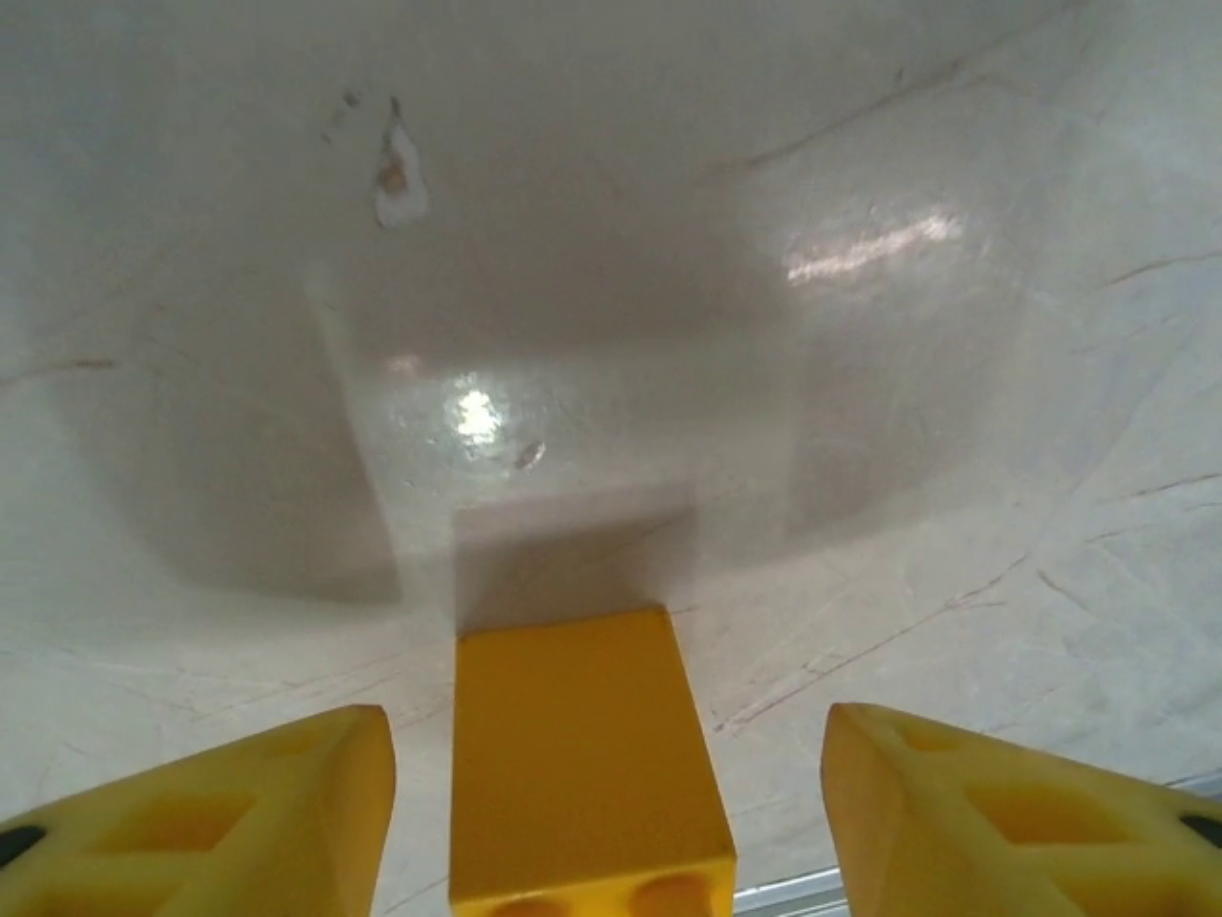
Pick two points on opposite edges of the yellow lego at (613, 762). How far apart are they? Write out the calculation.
Actual size ≈ 3.1 cm
Edge pixels: (455, 762), (709, 762)
Apparent size = 709 - 455 = 254 px
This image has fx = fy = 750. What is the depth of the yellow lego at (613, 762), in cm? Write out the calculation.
Distance = focal length × actual size / apparent size = 750 × 3.1 / 254 = 9.2 cm
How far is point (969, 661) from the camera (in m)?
0.130
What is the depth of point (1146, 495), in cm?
11.2
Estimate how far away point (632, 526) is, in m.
0.102
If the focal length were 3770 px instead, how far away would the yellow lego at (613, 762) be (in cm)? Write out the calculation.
Distance = focal length × actual size / apparent size = 3770 × 3.1 / 254 = 46.0 cm
